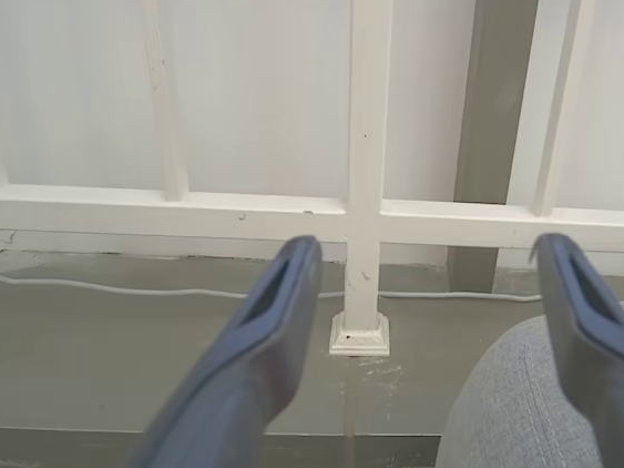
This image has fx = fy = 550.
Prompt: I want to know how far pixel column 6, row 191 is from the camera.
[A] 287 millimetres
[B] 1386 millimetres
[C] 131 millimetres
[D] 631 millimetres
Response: D

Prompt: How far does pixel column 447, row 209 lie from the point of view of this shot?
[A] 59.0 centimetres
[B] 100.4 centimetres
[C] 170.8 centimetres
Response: A

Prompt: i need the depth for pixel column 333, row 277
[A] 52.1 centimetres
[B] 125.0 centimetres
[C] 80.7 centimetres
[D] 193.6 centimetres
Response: C

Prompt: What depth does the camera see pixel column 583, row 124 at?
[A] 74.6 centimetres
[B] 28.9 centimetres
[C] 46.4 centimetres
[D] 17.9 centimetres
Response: A

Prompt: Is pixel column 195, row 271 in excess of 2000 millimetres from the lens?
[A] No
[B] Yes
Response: A

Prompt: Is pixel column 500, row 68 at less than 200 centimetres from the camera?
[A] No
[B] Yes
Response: B

